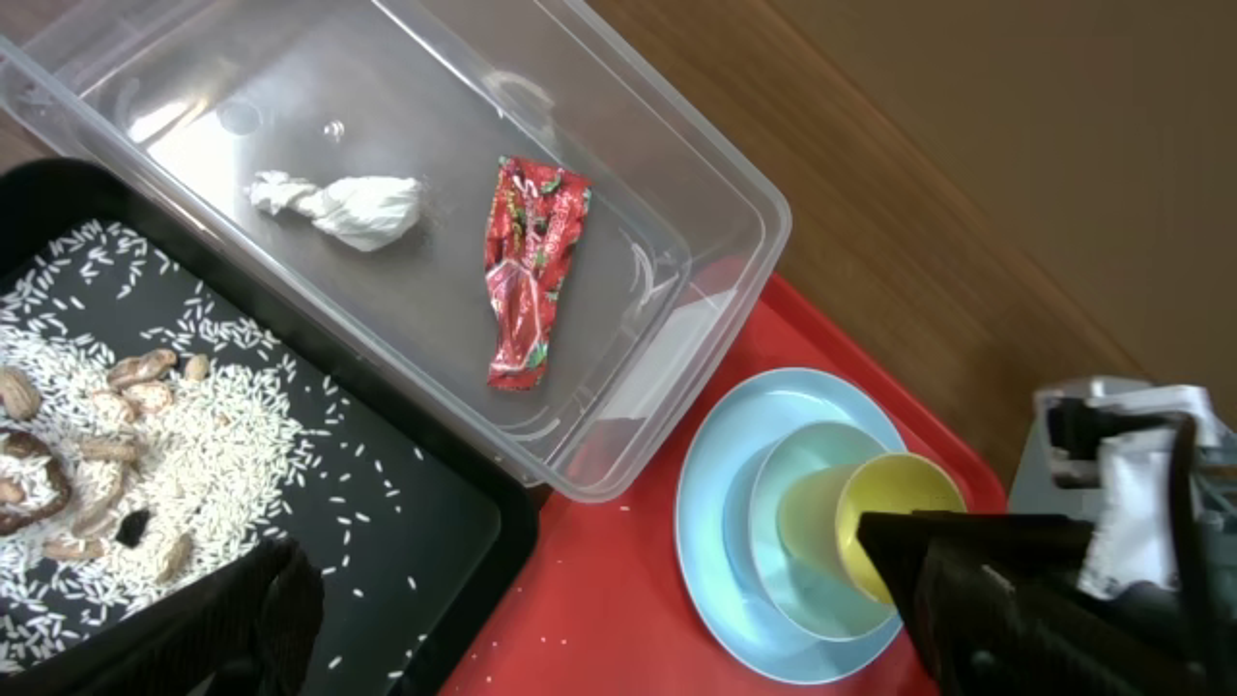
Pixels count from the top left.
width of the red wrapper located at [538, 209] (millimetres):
43
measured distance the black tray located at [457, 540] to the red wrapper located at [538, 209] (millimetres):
186
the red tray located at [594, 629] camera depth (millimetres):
336
